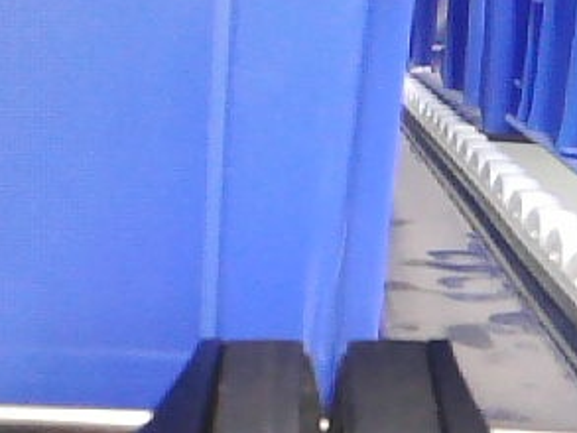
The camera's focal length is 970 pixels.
### What's the distance from my viewpoint to point (38, 211)?
0.196 m

### Any idea how far point (243, 260) is from the light blue bin wall located at (14, 50)?
0.063 m

### How far does the light blue bin wall located at (14, 50) lie from the point of view of this shot?
0.185 m

### If I'm looking through this camera, how far away is point (89, 349)?
0.210 m

### Looking at this photo, what's the depth of point (115, 160)?
0.192 m

### Could you tell me how far apart point (497, 432) and point (69, 138) really are?
0.103 m

### Can you tell how far point (69, 138) is from the camera?
0.190 m

